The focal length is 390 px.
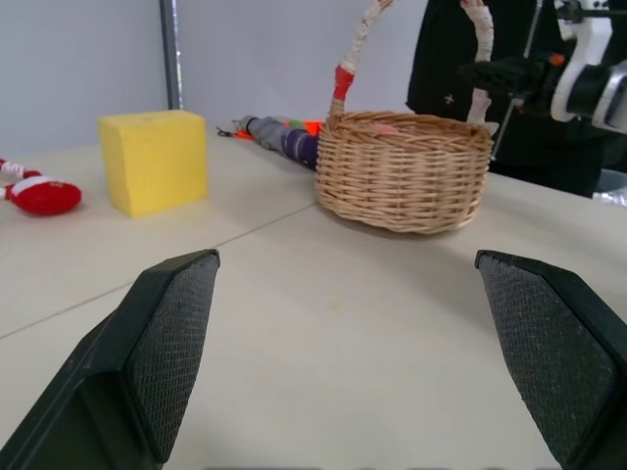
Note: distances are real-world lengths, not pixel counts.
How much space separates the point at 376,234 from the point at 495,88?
18.6cm

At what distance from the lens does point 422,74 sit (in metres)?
0.788

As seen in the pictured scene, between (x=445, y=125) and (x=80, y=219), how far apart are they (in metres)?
0.429

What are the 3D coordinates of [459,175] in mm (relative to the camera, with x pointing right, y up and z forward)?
(143, 59, 378)

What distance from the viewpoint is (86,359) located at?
0.059 metres

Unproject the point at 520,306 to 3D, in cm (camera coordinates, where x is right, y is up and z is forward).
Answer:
(4.4, -1.5, 8.2)

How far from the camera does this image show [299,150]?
586 millimetres

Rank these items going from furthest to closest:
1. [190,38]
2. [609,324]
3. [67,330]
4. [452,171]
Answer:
[190,38] → [452,171] → [67,330] → [609,324]

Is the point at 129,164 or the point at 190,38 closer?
the point at 129,164

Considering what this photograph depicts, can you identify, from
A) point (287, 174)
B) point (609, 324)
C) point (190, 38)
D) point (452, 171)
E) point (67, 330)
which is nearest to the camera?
point (609, 324)

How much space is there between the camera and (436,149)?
36.2cm

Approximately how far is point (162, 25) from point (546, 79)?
81.8cm

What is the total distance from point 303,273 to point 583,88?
28.8 cm

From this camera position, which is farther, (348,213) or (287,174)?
(287,174)

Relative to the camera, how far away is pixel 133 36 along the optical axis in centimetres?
82.2

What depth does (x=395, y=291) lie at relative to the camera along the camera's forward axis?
0.325 m

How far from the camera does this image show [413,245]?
402mm

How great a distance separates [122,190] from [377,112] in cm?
33.2

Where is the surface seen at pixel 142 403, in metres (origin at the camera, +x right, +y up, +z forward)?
(-0.028, -0.027, 0.061)

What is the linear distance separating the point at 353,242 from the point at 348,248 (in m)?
0.014

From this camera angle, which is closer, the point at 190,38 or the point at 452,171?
the point at 452,171

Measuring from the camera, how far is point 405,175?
14.62 inches

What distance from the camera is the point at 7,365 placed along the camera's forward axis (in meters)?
0.229
